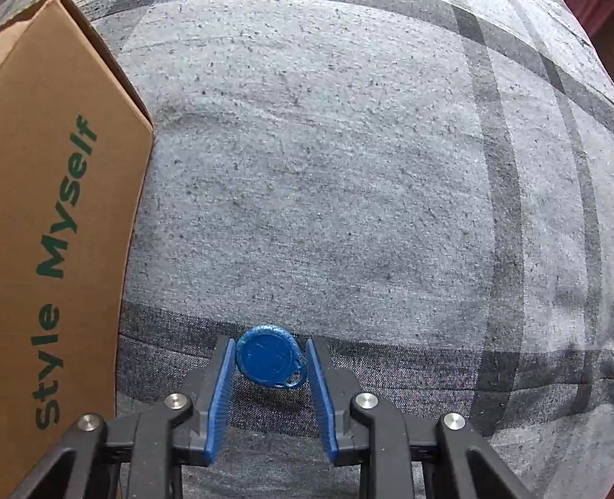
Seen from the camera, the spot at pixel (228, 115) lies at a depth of 15 centimetres.
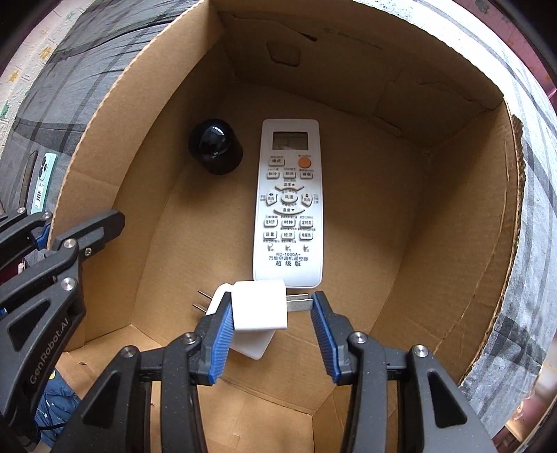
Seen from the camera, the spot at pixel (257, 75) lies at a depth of 16 centimetres.
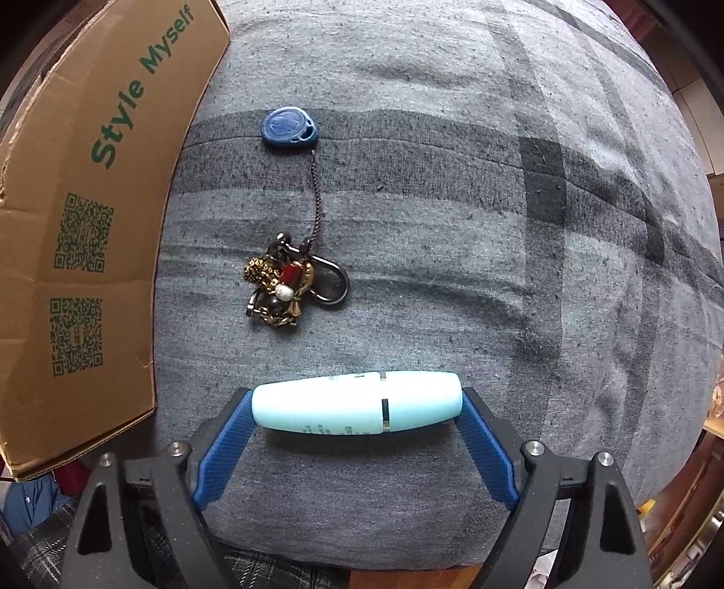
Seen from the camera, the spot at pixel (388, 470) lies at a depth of 13 centimetres.
